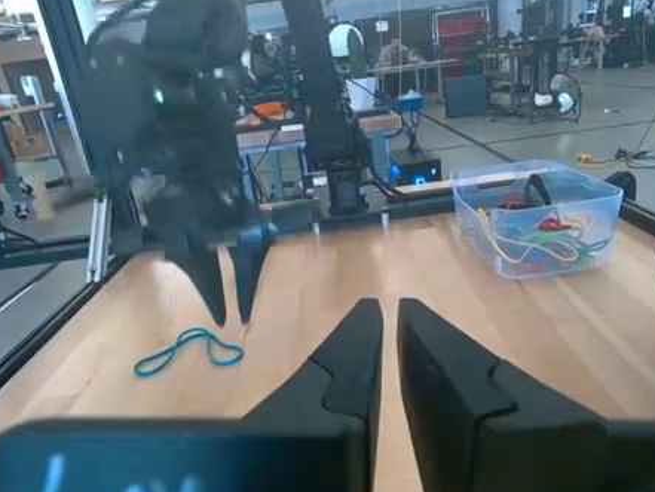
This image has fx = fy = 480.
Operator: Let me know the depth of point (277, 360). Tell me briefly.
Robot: From where the picture was taken, point (277, 360) is about 44.0 cm away.
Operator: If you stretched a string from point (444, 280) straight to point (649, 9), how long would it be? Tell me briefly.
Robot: The vector from point (444, 280) to point (649, 9) has a length of 472.6 cm.
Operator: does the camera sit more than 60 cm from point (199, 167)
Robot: nope
